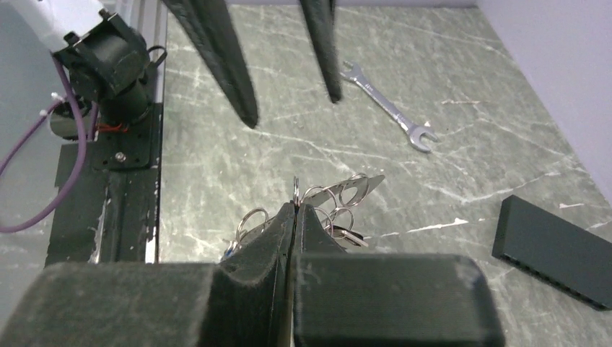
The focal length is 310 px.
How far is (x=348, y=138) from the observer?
508 mm

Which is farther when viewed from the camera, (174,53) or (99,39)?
(174,53)

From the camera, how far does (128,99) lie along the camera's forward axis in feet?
1.359

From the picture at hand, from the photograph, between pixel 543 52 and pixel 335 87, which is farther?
pixel 543 52

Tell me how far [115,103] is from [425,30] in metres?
0.612

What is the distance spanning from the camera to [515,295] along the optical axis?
42.4cm

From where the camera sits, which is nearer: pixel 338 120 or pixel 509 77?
pixel 338 120

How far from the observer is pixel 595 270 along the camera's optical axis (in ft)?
1.413

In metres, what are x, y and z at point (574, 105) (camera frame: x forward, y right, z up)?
(0.564, 0.480, 0.122)

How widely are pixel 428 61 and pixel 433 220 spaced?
34.2 cm

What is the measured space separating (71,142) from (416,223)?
1.643ft

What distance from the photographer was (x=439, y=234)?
451 millimetres

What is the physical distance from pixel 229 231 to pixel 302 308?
0.399 meters

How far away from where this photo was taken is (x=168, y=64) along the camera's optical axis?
531 millimetres

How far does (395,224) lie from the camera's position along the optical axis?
448 mm

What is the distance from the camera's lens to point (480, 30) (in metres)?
0.706

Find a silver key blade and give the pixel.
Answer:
(371, 183)

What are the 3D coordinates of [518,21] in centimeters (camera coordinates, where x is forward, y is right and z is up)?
(66.0, 44.1, 32.1)

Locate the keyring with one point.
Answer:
(296,189)
